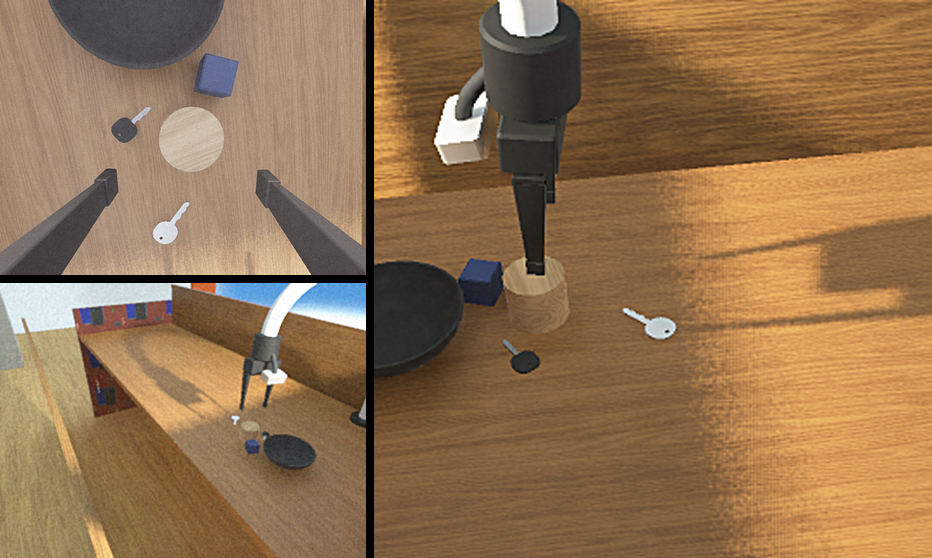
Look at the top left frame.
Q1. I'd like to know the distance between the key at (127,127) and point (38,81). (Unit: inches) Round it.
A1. My estimate is 4 in.

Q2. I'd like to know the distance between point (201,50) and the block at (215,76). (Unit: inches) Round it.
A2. My estimate is 2 in.

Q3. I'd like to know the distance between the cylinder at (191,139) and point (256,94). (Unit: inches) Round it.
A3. My estimate is 4 in.

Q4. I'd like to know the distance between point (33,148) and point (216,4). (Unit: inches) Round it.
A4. My estimate is 9 in.

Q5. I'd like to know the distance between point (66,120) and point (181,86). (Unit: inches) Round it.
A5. My estimate is 5 in.

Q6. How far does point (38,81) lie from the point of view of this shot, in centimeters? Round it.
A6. 19 cm or so.

